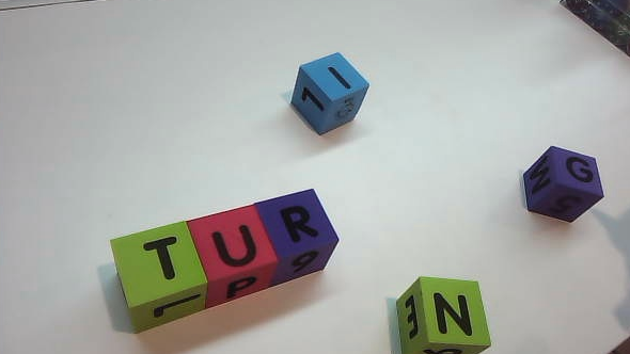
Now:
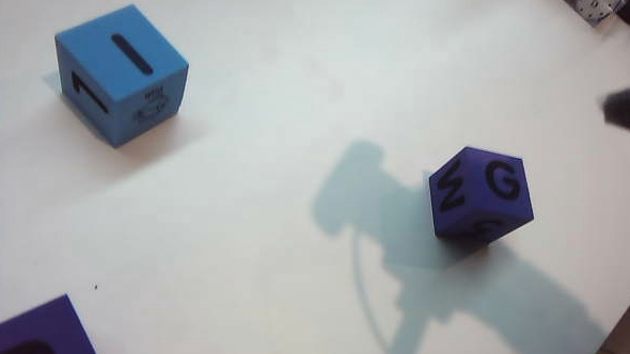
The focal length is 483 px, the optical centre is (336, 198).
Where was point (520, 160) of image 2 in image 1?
[593, 159]
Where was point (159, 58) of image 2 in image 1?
[353, 80]
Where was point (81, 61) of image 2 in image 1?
[313, 79]
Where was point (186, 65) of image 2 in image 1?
[368, 85]
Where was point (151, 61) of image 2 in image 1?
[349, 81]
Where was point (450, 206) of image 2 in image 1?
[539, 188]
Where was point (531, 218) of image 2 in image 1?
[602, 196]
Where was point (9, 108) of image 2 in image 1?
[264, 109]
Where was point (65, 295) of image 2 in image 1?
[312, 189]
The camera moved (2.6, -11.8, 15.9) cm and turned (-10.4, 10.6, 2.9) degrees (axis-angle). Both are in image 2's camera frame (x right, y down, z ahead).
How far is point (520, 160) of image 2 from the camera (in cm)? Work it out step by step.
Match in image 1: (593, 159)
Lens distortion: small
Corrected for the turn = (593, 159) rotated by (10.4, -10.6, -2.9) degrees = (489, 64)
Disparity in y = 64 − 160 = -96 px
Pixels from centre = 64 − 198 = -134 px
Depth = (focal length × move down − pixels from centre × move ahead) ÷ disparity = (483 × (-11.8) − (-134) × 15.9) ÷ (-96) = (-5699.4 − (-2130.6)) ÷ (-96) = -3568.8 ÷ (-96) = 37.2 cm
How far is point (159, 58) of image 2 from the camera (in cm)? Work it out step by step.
Match in image 1: (353, 80)
Lens distortion: small
Corrected for the turn = (353, 80) rotated by (10.4, -10.6, -2.9) degrees = (252, -19)
Disparity in x = 252 − 159 = 93 px
Pixels from centre = 252 − 336 = -84 px
Depth = (focal length × move right − pixels from centre × move ahead) ÷ disparity = (483 × 2.6 − (-84) × 15.9) ÷ 93 = (1255.8 − (-1335.6)) ÷ 93 = 2591.4 ÷ 93 = 27.9 cm
